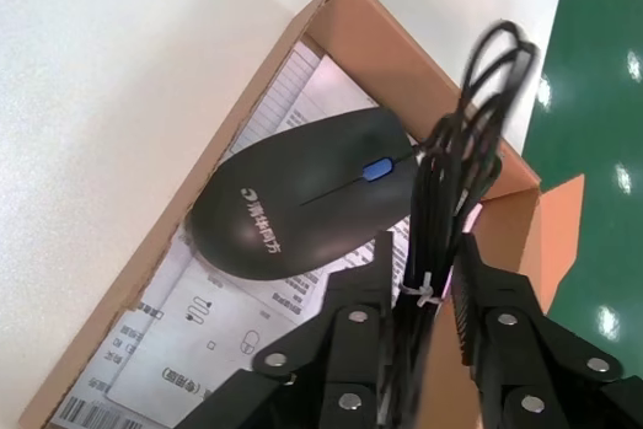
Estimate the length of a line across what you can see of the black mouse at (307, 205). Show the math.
Physical size ≈ 5.9 cm
Edge pixels: (278, 134), (331, 261)
Apparent size = √((331 - 278)² + (261 - 134)²) = 138 px
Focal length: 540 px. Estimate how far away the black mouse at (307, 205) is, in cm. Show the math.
Distance from the camera = focal length · physical size / apparent size = 540 · 5.9 / 138 = 23.1 cm
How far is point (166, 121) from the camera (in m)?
0.241
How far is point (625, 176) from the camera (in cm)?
202.6
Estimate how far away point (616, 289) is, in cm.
188.0
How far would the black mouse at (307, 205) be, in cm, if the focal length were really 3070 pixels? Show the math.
Distance from the camera = focal length · physical size / apparent size = 3070 · 5.9 / 138 = 131.3 cm
